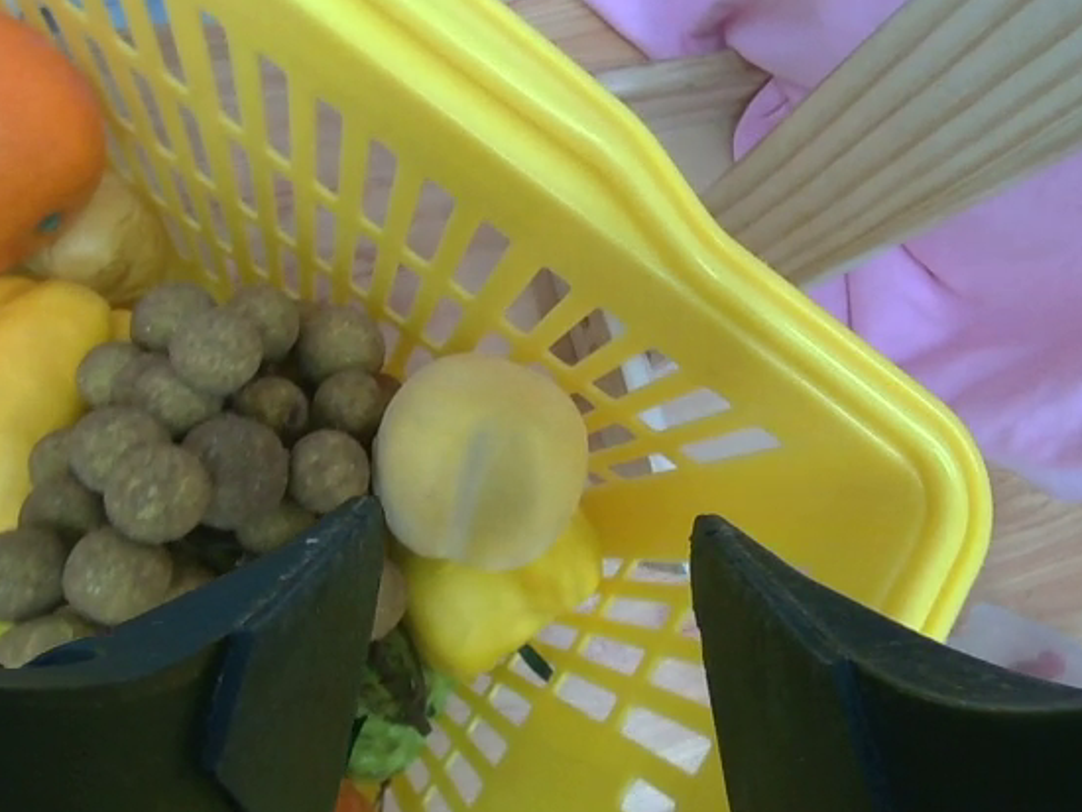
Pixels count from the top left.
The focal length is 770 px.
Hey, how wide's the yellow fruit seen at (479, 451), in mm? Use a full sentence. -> Width-wise, the yellow fruit seen at (479, 451) comes in at 58 mm.
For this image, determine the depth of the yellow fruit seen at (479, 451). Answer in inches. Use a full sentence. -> The yellow fruit seen at (479, 451) appears at a camera distance of 7.8 in.
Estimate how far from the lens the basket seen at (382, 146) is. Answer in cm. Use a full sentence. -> The z-distance from the camera to the basket seen at (382, 146) is 16.9 cm.
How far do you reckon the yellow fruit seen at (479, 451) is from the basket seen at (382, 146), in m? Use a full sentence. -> Measured point to point, the yellow fruit seen at (479, 451) and the basket seen at (382, 146) are 0.076 m apart.
